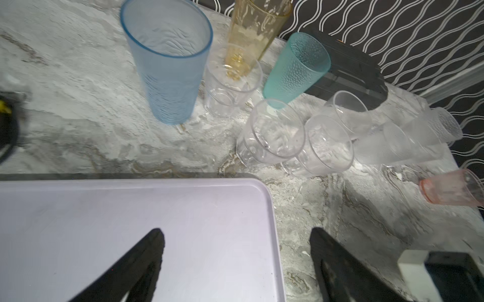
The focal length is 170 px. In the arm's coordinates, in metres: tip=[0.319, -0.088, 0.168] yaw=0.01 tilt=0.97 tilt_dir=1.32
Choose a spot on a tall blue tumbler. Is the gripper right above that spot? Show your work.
Tall blue tumbler: at (167, 27)
Where the gripper would land: (198, 233)
Offset right in the picture ~ -0.072 m
Offset up in the picture ~ 0.204 m
Picture right, in the arm's axes = (cos(yaw), sin(yaw)) = (cos(0.01), sin(0.01)) = (1.000, 0.010)
Picture up, in the arm's axes = (-sin(yaw), cos(yaw)) = (-0.010, 1.000)
Move = offset right * picture right + offset up * picture up = -0.072 * (1.000, 0.010) + 0.204 * (-0.010, 1.000) = (-0.074, 0.203) m
New position = tip + move = (0.319, -0.088) + (-0.074, 0.203) = (0.245, 0.115) m
Length of the move = sqrt((-0.074)**2 + 0.203**2) = 0.216 m
Lined up (within 0.02 m)? 0.216 >= 0.02, so no
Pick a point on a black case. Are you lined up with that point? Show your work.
Black case: at (353, 74)
Where the gripper would land: (198, 233)
Offset right in the picture ~ 0.308 m
Offset up in the picture ~ 0.299 m
Picture right, in the arm's axes = (cos(yaw), sin(yaw)) = (cos(0.01), sin(0.01)) = (1.000, 0.010)
Picture up, in the arm's axes = (-sin(yaw), cos(yaw)) = (-0.010, 1.000)
Move = offset right * picture right + offset up * picture up = 0.308 * (1.000, 0.010) + 0.299 * (-0.010, 1.000) = (0.305, 0.302) m
New position = tip + move = (0.319, -0.088) + (0.305, 0.302) = (0.624, 0.214) m
Length of the move = sqrt(0.305**2 + 0.302**2) = 0.429 m
Lined up (within 0.02 m)? 0.429 >= 0.02, so no
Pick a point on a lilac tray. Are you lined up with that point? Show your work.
Lilac tray: at (71, 224)
Where the gripper would land: (198, 233)
Offset right in the picture ~ -0.140 m
Offset up in the picture ~ 0.008 m
Picture right, in the arm's axes = (cos(yaw), sin(yaw)) = (cos(0.01), sin(0.01)) = (1.000, 0.010)
Picture up, in the arm's axes = (-sin(yaw), cos(yaw)) = (-0.010, 1.000)
Move = offset right * picture right + offset up * picture up = -0.140 * (1.000, 0.010) + 0.008 * (-0.010, 1.000) = (-0.140, 0.007) m
New position = tip + move = (0.319, -0.088) + (-0.140, 0.007) = (0.179, -0.081) m
Length of the move = sqrt((-0.140)**2 + 0.007**2) = 0.140 m
Lined up (within 0.02 m)? 0.140 >= 0.02, so no
